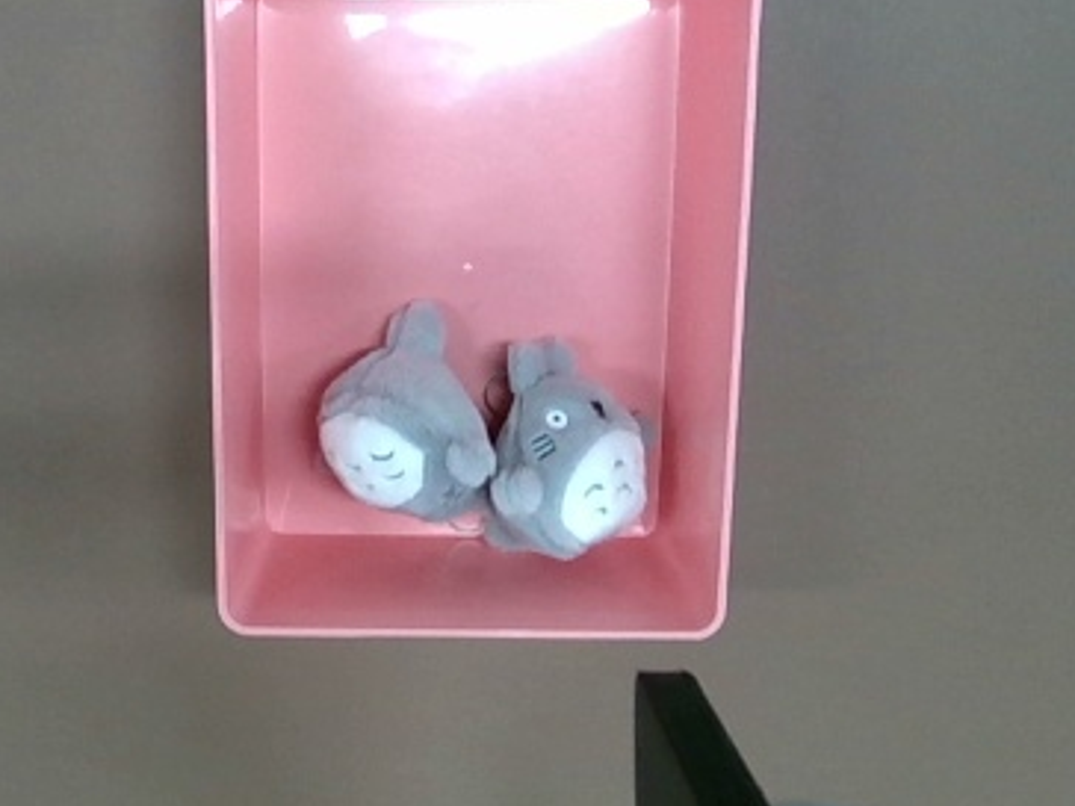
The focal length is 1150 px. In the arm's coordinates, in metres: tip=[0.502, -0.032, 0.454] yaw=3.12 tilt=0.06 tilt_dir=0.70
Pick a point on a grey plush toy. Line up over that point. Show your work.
Grey plush toy: pixel (403, 429)
Where the gripper would land: (385, 256)
Offset right in the image ~ 0.011 m
Offset up in the image ~ -0.074 m
Image right, in the arm's axes = (cos(yaw), sin(yaw)) = (cos(3.12), sin(3.12)) = (-1.000, 0.022)
Image up, in the arm's axes = (-sin(yaw), cos(yaw)) = (-0.022, -1.000)
Move = offset right * image right + offset up * image up = 0.011 * (-1.000, 0.022) + (-0.074) * (-0.022, -1.000) = (-0.009, 0.074) m
New position = tip + move = (0.502, -0.032) + (-0.009, 0.074) = (0.493, 0.042) m
Length of the move = sqrt((-0.009)**2 + 0.074**2) = 0.075 m
Lined up already (within 0.02 m)? 0.075 >= 0.02, so no
